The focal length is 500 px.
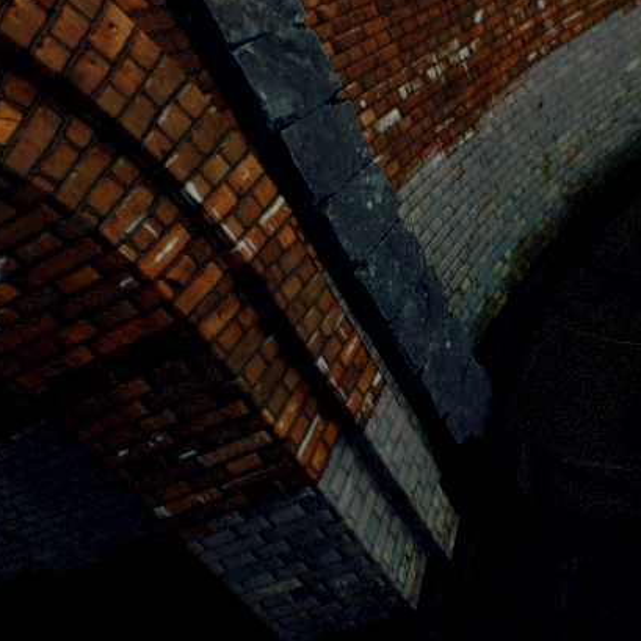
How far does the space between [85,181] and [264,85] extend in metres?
0.95

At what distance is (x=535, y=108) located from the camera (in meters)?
4.38

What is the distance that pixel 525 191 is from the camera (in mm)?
4392

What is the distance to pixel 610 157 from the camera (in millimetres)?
4964

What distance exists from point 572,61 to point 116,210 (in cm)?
470

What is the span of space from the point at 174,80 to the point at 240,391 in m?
1.26

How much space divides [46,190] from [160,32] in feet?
3.10

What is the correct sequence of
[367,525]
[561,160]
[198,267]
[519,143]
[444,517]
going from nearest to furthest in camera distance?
[198,267] < [367,525] < [444,517] < [519,143] < [561,160]

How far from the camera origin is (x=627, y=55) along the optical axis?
4766mm

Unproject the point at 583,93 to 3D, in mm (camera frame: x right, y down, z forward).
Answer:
(2685, -2314, 4655)

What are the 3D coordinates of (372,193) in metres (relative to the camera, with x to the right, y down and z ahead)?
(0.31, -0.73, 2.80)

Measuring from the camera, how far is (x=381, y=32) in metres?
3.31

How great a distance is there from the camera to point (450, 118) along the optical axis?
3.76 metres

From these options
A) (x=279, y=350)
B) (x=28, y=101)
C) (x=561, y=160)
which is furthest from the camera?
(x=561, y=160)

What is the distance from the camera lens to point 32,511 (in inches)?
157

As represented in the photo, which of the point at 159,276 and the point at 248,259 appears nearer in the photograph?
the point at 159,276

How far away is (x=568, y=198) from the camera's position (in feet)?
15.6

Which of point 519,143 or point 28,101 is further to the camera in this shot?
point 519,143

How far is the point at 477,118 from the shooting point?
3.96m

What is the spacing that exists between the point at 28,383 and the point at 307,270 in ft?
4.09

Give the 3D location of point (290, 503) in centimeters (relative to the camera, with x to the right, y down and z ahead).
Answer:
(-12, 88, 253)

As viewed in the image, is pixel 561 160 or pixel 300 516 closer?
pixel 300 516

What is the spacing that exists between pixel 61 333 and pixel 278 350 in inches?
33.7
